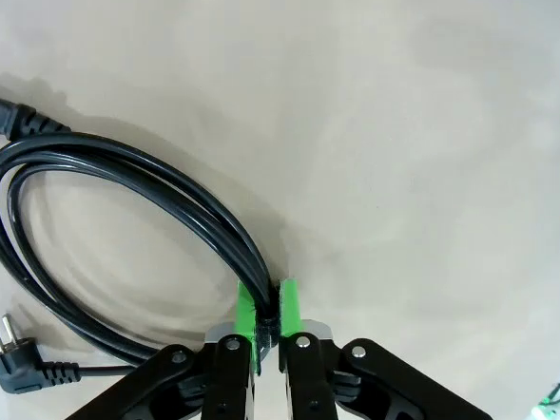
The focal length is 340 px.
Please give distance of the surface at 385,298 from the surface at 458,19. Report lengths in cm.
13.6 cm
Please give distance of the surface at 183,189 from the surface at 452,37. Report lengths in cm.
12.7 cm
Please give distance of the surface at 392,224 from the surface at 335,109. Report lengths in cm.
5.7 cm
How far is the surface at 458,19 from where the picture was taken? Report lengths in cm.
Maybe 11.7 cm.
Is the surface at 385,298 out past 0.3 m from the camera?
no
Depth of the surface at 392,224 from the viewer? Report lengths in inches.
Roughly 5.9 in from the viewpoint.
